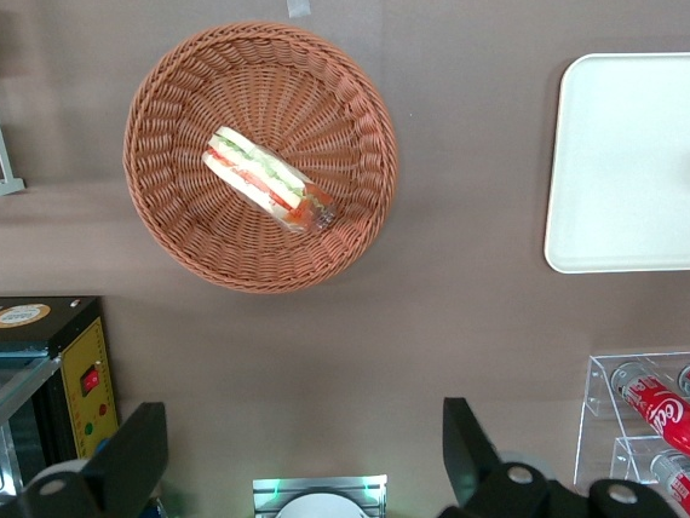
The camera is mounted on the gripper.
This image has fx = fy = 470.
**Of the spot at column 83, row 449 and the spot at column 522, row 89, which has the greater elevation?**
The spot at column 83, row 449

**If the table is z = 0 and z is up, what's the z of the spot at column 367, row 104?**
5.7 centimetres

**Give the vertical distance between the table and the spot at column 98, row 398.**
5.2 centimetres

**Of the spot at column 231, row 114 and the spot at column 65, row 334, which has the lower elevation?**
The spot at column 231, row 114

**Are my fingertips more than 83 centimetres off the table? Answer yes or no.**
No

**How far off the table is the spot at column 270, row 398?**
0.0 centimetres

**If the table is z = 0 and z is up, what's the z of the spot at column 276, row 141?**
1.8 centimetres

